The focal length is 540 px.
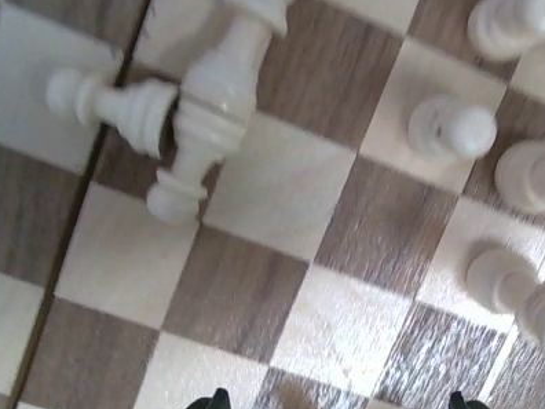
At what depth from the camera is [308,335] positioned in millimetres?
143

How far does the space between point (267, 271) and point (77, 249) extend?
0.047 m

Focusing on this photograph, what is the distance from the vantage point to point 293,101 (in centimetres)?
13.4

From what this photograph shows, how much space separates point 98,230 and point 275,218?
0.044m

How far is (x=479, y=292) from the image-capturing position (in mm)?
135

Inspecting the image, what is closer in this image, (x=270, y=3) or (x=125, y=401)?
(x=270, y=3)

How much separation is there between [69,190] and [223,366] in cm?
5.9

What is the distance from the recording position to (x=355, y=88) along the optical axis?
0.134 m

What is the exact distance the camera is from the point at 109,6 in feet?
0.431

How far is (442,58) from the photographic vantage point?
0.435 feet

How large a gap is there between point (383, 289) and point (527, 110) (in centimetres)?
6.0

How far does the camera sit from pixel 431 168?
0.448 ft

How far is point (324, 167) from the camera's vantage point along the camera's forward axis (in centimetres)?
13.6

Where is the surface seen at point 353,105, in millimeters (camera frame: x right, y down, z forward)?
(20, -24, 134)

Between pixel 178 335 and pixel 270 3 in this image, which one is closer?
pixel 270 3

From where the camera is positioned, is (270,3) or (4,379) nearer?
(270,3)

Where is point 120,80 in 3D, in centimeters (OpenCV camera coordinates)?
(-3.5, -2.9, 13.4)

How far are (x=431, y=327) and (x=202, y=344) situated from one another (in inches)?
2.43

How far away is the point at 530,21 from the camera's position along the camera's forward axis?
10.7cm

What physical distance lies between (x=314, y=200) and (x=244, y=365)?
48 mm

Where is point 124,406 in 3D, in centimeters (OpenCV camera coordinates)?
(-3.9, 5.4, 14.5)
